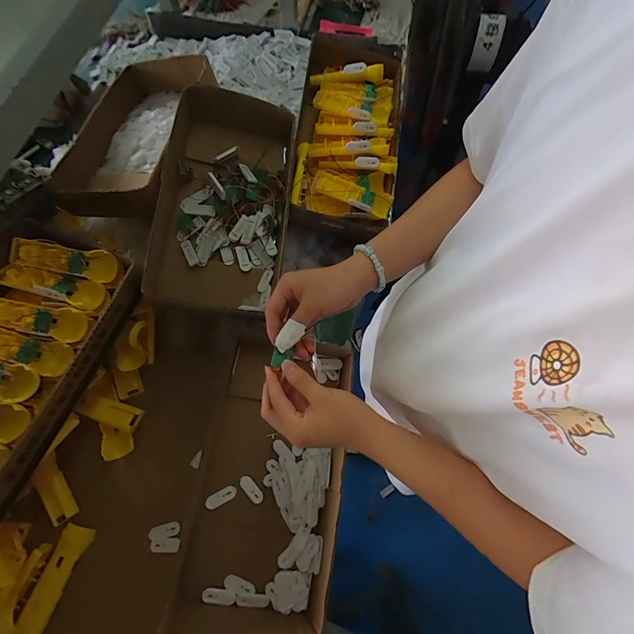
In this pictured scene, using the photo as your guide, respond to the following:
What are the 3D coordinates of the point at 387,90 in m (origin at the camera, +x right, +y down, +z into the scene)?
(0.161, -0.515, 0.763)

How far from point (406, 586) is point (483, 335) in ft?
4.282

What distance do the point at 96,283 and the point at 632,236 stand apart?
630 mm

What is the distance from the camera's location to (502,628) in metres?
1.043

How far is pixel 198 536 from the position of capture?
20.75 inches

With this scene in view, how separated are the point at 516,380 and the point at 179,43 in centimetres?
130.2

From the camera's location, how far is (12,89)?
0.293 meters

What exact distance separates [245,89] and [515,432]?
1.009m

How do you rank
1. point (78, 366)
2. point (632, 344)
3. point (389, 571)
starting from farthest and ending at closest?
point (389, 571)
point (78, 366)
point (632, 344)

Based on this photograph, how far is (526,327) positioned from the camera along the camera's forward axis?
0.202m

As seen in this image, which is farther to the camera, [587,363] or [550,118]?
[550,118]

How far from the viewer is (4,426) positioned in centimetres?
46.9

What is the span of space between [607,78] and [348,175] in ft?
1.853

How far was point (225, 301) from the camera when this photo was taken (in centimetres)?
61.7

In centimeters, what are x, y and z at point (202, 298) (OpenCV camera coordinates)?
(-20.5, -3.4, 60.0)

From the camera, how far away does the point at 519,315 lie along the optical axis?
208mm

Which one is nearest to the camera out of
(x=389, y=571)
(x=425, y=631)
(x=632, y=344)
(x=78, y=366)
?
(x=632, y=344)

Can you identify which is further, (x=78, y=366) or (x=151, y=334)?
(x=151, y=334)

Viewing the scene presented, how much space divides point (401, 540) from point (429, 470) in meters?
1.175

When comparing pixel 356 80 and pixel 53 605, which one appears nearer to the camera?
pixel 53 605

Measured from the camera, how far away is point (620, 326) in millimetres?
150

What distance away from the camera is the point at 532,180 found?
217 mm

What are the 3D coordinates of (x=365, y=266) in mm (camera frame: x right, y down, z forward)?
(55, -58, 382)
